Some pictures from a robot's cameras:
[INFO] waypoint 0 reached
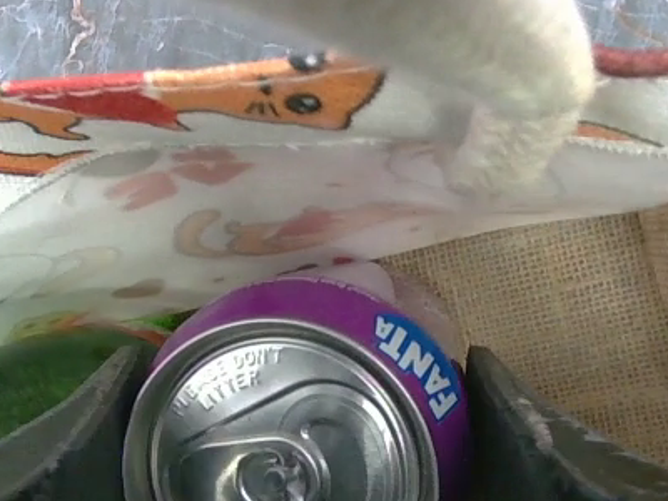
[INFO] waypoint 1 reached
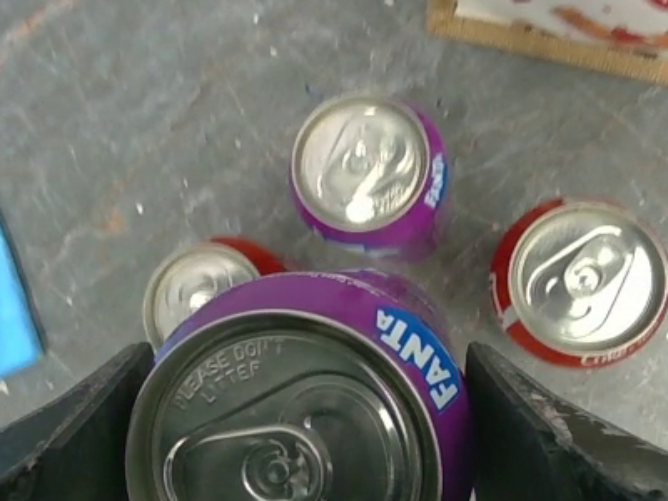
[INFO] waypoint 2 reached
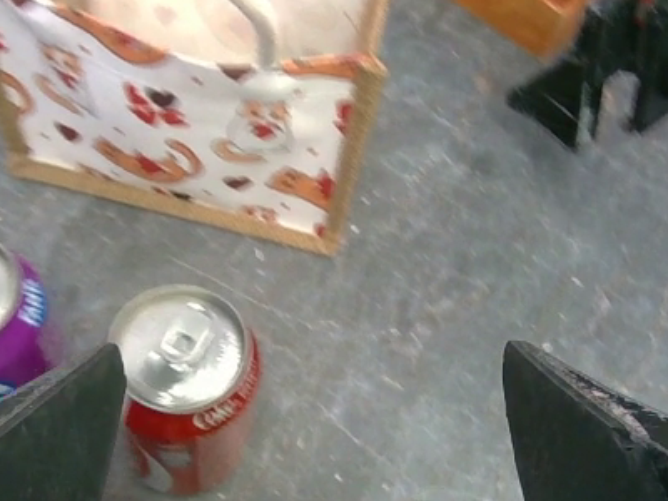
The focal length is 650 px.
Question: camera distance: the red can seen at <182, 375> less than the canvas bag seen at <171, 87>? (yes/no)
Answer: Yes.

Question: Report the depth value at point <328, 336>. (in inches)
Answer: Approximately 15.4 inches.

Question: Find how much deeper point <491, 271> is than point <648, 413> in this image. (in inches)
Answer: Approximately 13.3 inches.

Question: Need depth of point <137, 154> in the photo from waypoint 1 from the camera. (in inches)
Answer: Approximately 15.7 inches.

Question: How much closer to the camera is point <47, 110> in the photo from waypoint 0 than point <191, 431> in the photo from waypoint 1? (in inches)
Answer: 1.1 inches.

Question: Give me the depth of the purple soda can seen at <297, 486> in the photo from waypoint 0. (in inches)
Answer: Approximately 4.1 inches.

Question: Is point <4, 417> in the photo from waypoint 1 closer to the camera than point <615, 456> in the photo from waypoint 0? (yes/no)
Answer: No.

